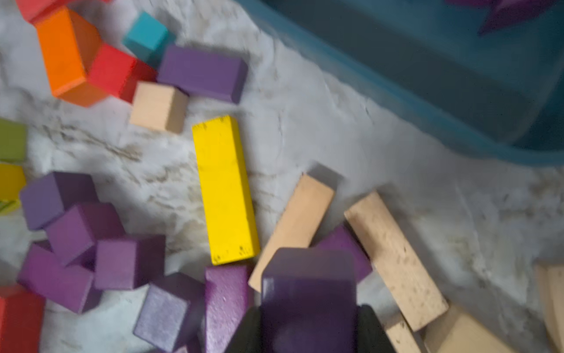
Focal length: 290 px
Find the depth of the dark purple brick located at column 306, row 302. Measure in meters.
It's 0.091 m away.
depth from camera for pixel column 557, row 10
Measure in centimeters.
Approximately 16.8 cm.
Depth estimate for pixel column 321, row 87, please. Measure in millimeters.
I'd say 206 mm.
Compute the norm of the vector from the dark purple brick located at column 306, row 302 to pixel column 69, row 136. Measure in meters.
Approximately 0.247 m.
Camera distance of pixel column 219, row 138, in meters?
I'd say 0.206 m.
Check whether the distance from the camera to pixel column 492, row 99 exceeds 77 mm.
yes
